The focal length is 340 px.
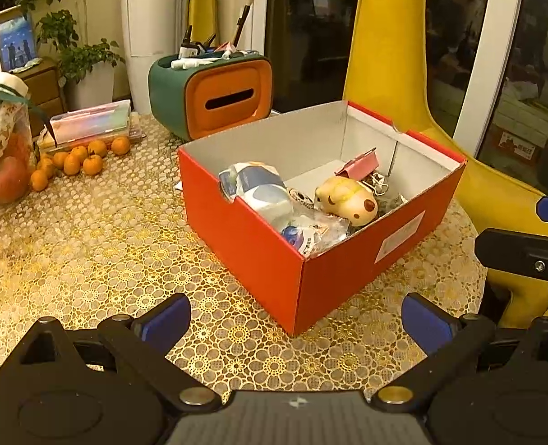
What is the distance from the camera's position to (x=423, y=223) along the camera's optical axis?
1.194ft

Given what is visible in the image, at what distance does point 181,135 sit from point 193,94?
75 millimetres

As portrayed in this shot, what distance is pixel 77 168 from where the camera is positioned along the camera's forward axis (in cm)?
49.5

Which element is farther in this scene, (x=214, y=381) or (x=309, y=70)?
(x=309, y=70)

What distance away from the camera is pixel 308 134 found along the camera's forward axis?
46.9 cm

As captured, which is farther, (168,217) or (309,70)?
(309,70)

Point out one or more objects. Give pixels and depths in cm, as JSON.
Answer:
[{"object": "pink binder clip", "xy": [361, 163], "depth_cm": 40.1}, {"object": "red cardboard box", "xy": [264, 249], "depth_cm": 27.3}, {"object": "pastel case", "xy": [90, 123], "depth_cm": 54.3}, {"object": "green-and-orange desk organiser", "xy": [219, 96], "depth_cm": 51.5}, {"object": "blue-and-white packet", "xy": [255, 186], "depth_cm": 34.1}, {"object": "yellow dog toy", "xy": [347, 197], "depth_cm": 36.5}]

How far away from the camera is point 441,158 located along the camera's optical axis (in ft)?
1.273

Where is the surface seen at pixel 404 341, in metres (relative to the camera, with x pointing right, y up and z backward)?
(0.125, -0.118, -0.298)

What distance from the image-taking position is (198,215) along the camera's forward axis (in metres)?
0.375

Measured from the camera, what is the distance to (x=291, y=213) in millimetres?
332

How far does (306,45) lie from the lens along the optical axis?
1.822m

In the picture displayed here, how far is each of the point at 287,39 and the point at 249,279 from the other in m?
1.740

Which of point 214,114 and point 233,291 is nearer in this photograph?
point 233,291

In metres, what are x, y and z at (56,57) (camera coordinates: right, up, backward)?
(-1.125, 0.819, -1.302)

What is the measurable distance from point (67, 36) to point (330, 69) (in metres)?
1.601

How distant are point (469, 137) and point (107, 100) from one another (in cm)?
165.7

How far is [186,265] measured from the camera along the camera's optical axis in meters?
0.367
